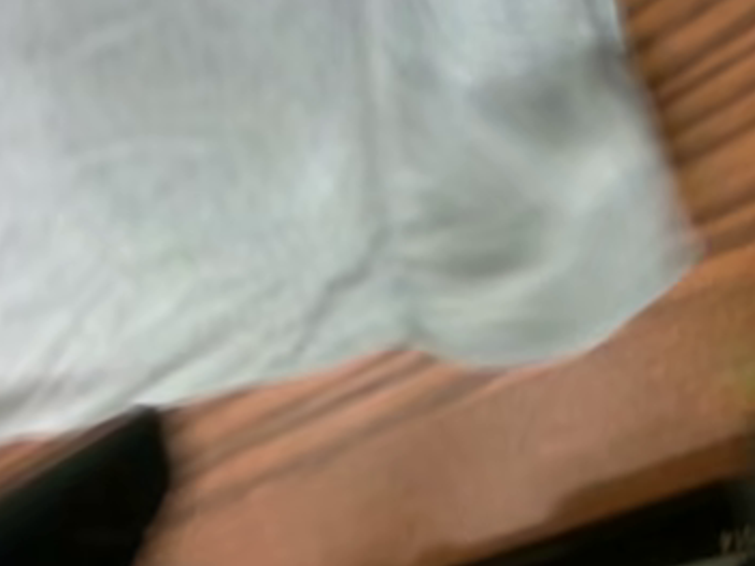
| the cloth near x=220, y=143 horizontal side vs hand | left |
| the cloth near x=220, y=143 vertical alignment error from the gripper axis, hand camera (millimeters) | 8 up |
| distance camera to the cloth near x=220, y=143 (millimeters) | 176 |
